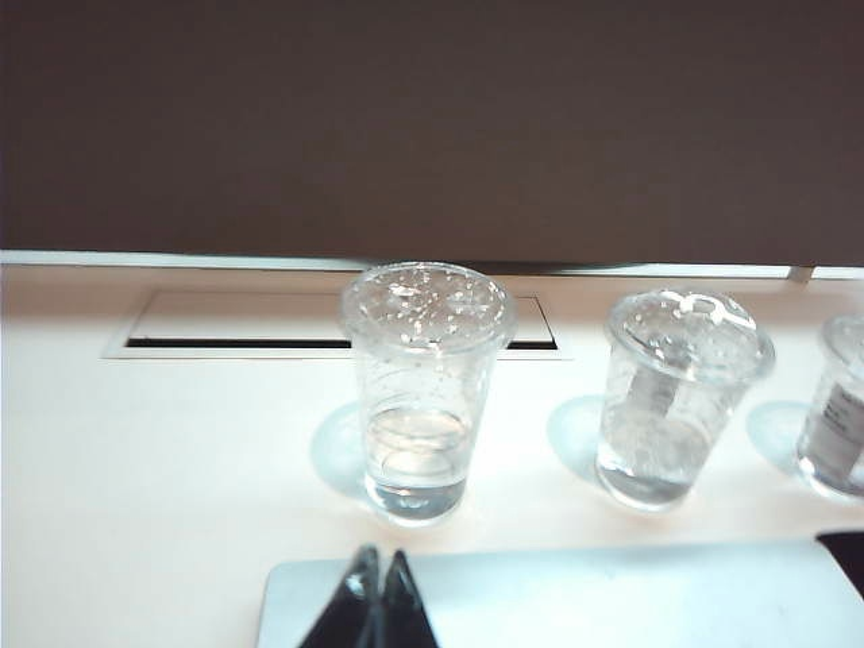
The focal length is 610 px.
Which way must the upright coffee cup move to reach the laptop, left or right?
Right.

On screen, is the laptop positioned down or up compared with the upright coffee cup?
Down.

